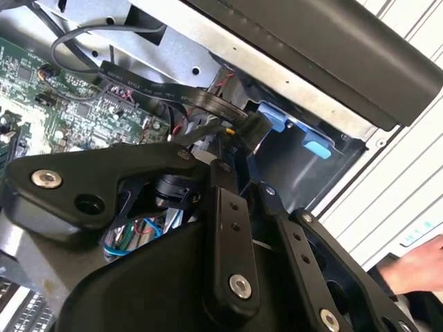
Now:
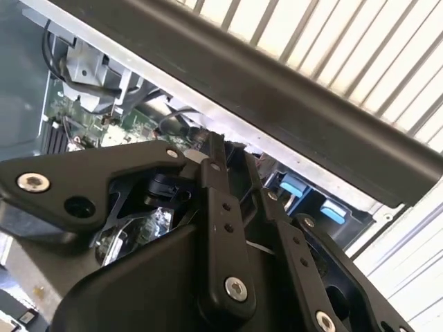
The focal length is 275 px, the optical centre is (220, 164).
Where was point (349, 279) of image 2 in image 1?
on the gripper
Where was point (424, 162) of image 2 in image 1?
[424, 74]
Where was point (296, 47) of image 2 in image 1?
out of view
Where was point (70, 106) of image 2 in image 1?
out of view
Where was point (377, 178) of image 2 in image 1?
[377, 96]
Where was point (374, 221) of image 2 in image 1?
[366, 149]
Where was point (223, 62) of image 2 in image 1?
out of view
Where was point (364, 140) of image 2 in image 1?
[368, 48]
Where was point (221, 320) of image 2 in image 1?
on the gripper
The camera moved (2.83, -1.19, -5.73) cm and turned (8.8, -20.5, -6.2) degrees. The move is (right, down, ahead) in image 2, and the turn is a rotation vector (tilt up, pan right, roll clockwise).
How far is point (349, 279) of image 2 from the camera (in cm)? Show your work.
In image 1: it moves with the camera, so can't triangulate
Depth by eye ≈ 9.2 cm
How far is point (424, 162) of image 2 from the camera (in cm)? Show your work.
In image 1: (424, 74)
Lens distortion: small
With the camera's turn undone = (424, 74) rotated by (-8.8, 20.5, 6.2) degrees = (640, 127)
Shift in x = 640 - 424 = 216 px
Pixels from centre = 640 - 220 = 420 px
Depth = (focal length × move right - pixels from centre × move ahead) / shift = (275 × 2.83 - 420 × (-5.73)) / 216 = (778.25 - (-2406.6)) / 216 = 3184.85 / 216 = 14.7 cm
